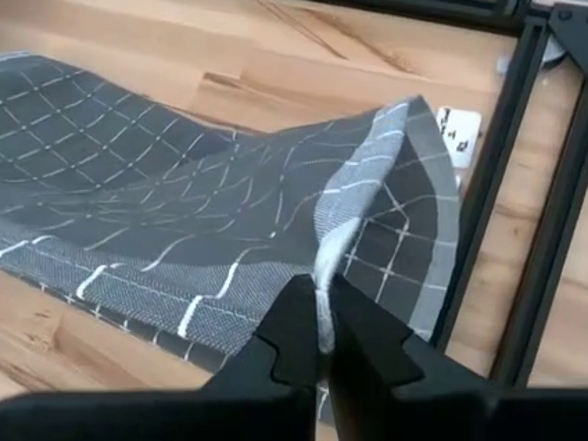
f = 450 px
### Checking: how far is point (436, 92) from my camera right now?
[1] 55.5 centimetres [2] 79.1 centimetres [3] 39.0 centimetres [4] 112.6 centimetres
[3] 39.0 centimetres

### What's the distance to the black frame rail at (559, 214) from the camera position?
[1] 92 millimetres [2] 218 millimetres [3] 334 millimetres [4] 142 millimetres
[3] 334 millimetres

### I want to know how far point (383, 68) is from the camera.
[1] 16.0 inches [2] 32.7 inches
[1] 16.0 inches

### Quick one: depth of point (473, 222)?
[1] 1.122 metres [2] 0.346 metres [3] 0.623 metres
[2] 0.346 metres

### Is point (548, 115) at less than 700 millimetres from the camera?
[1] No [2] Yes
[2] Yes

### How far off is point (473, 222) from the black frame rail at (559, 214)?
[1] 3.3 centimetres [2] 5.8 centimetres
[2] 5.8 centimetres

